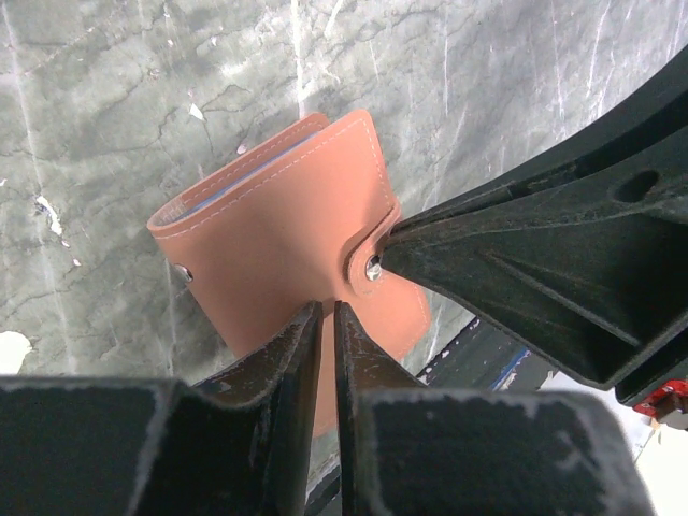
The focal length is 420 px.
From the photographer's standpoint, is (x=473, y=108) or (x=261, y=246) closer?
(x=261, y=246)

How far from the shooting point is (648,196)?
8.7cm

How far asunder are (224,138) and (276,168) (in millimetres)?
24

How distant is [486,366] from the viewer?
0.267 metres

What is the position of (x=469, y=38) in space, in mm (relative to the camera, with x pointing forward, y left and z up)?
(187, -56, 100)

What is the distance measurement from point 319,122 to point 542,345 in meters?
0.102

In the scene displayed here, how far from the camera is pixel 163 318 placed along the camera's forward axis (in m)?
0.134

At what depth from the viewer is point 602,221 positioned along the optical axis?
4.16 inches

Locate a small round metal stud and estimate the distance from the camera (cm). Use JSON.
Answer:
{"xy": [372, 269], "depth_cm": 15.3}

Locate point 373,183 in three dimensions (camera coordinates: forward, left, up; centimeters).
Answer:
(14.4, -1.0, 2.6)

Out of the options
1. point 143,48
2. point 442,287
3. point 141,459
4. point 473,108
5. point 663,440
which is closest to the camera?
point 141,459

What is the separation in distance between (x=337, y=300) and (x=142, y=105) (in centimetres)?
8.6

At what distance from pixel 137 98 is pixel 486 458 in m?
0.122

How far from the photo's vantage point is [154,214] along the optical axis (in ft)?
0.398

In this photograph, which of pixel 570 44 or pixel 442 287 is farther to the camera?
pixel 570 44

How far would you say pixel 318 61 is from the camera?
0.144 m

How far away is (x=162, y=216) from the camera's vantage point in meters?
0.120

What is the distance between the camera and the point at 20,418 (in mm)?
32
